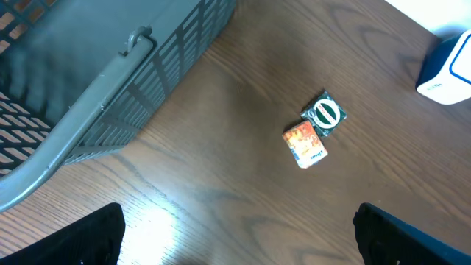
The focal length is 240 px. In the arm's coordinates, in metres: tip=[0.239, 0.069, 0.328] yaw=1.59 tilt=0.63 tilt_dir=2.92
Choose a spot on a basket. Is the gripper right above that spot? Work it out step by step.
Basket: at (62, 104)
Spot straight below the gripper: (203, 179)
Gap right in the image ≈ -0.244 m
Gap up in the image ≈ 0.124 m
Image right, in the arm's axes = (cos(yaw), sin(yaw)) = (cos(1.59), sin(1.59)) = (-0.019, 1.000)
Image up, in the arm's axes = (-sin(yaw), cos(yaw)) = (-1.000, -0.019)
Move = gap right * image right + gap up * image up = -0.244 * (-0.019, 1.000) + 0.124 * (-1.000, -0.019) = (-0.119, -0.246) m
Goal = tip + move = (0.239, 0.069) + (-0.119, -0.246) = (0.120, -0.177) m
Distance to move = sqrt((-0.119)^2 + (-0.246)^2) = 0.273 m
Lined up (within 0.02 m)? 0.273 >= 0.02, so no
